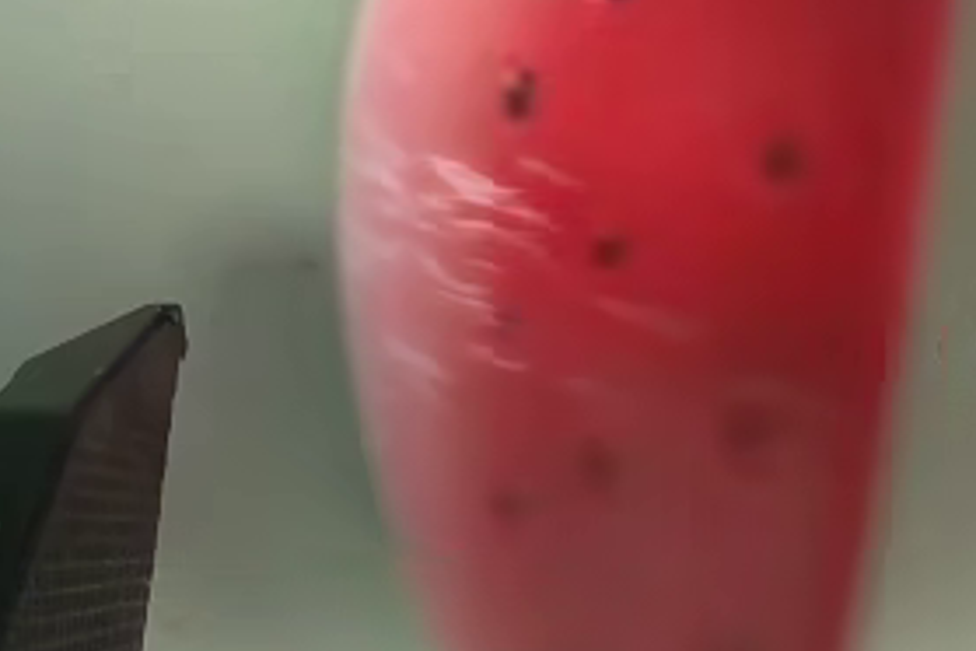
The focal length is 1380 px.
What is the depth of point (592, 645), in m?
0.155
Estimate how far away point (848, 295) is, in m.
0.149
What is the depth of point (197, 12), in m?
0.129
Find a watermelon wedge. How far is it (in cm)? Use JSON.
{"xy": [659, 8], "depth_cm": 13.4}
